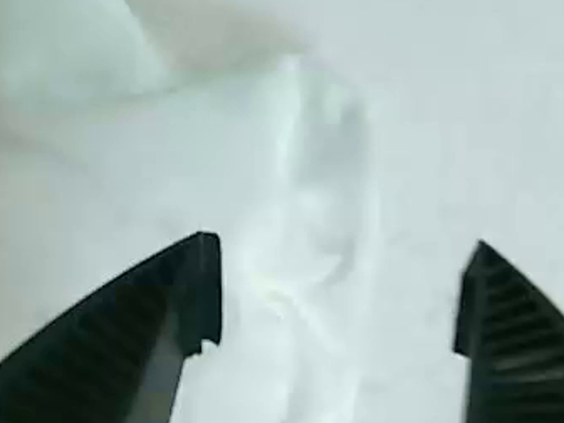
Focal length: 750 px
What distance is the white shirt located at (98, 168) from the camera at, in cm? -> 27.2 cm
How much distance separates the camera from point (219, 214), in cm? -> 28.4 cm
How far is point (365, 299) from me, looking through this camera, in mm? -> 295 mm
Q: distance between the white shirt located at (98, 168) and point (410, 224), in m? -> 0.122 m
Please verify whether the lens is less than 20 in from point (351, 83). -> yes
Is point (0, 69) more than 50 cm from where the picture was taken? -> no
